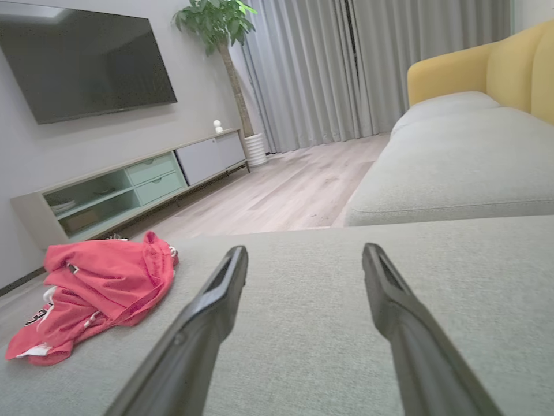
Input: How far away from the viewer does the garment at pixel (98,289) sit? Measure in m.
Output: The garment at pixel (98,289) sits about 0.378 m away.
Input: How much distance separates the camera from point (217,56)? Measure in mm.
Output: It's roughly 3526 mm from the lens.
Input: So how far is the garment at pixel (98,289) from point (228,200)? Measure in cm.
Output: Straight line: 205.3 cm.
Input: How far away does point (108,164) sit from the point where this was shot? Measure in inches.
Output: It's about 92.0 in away.
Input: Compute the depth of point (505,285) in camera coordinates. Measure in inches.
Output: Around 9.2 in.
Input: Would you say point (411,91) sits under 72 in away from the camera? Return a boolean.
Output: False
